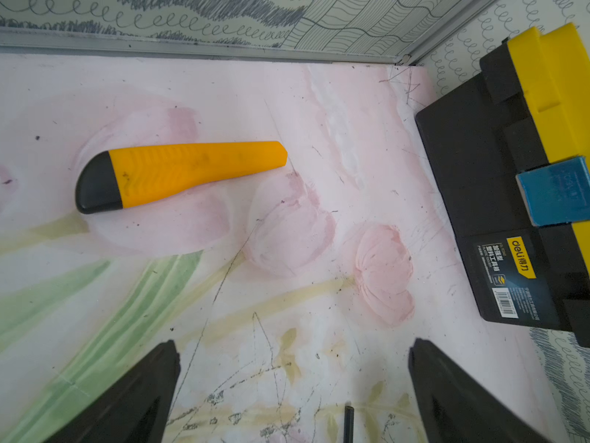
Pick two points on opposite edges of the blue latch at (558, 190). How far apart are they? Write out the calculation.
Actual size ≈ 6.6 cm
Endpoints: (551, 164), (568, 223)
Size in pixels = √((568 − 551)² + (223 − 164)²) = 61 px
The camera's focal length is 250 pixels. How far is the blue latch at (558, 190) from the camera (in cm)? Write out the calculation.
Distance from the camera = focal length × actual size ÷ size in pixels = 250 × 6.6 ÷ 61 = 27.0 cm
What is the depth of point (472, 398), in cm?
6.6
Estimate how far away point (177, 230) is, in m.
0.17
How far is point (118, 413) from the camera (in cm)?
6.6
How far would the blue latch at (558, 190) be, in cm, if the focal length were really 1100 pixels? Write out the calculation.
Distance from the camera = focal length × actual size ÷ size in pixels = 1100 × 6.6 ÷ 61 = 119.0 cm
